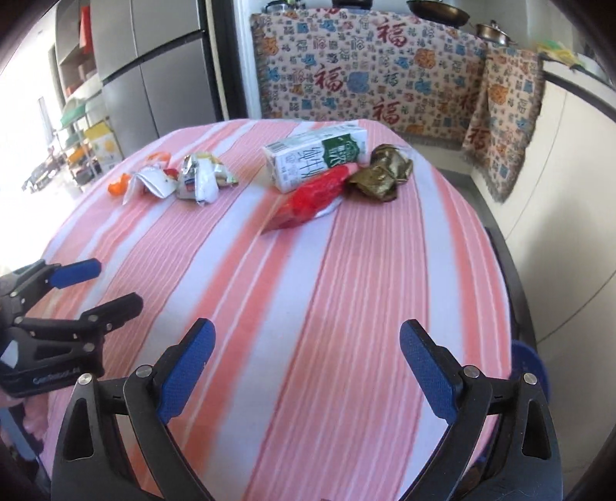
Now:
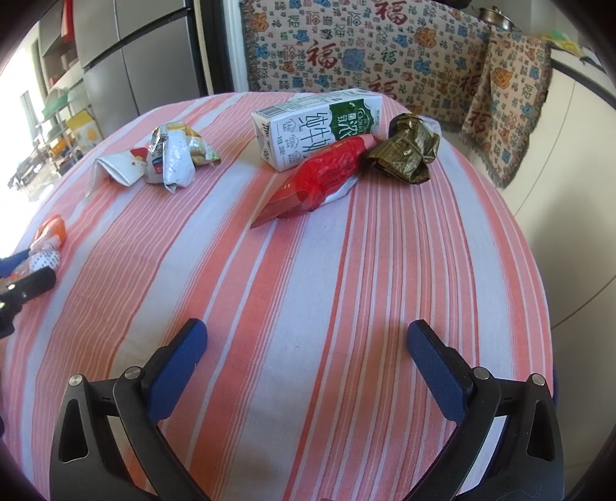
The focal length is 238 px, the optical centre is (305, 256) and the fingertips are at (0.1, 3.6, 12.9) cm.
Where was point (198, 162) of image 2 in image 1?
[221, 184]
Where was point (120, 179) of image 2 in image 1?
[157, 193]
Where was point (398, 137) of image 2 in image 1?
[375, 165]
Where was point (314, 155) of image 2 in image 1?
[308, 181]
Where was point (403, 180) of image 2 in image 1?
[377, 199]
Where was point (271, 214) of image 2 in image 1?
[274, 226]
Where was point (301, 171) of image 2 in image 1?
[297, 194]
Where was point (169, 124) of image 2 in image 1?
[199, 153]
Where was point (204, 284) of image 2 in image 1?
[218, 286]
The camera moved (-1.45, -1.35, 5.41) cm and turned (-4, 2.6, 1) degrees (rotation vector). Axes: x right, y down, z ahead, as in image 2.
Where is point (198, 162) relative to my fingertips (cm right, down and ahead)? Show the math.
Same point in image 1: (221, 184)
Lens distortion: too large to triangulate
Depth by eye ~ 17.6 cm
Right of the camera ~ -9.1 cm
Down from the camera ~ -7.9 cm
Offset = (right, down, depth) - fingertips = (-9.1, -7.9, 17.6) - (0.1, 3.6, 12.9) = (-9.2, -11.5, 4.7) cm
If I closed now, would that point be between the fingertips? no
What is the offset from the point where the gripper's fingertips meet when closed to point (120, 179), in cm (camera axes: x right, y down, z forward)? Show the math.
Same point in image 1: (157, 193)
Lens distortion: too large to triangulate
Depth by eye ~ 15.7 cm
Right of the camera ~ -16.6 cm
Down from the camera ~ -6.9 cm
Offset = (right, down, depth) - fingertips = (-16.6, -6.9, 15.7) - (0.1, 3.6, 12.9) = (-16.7, -10.5, 2.8) cm
If I closed now, would that point be between the fingertips? no
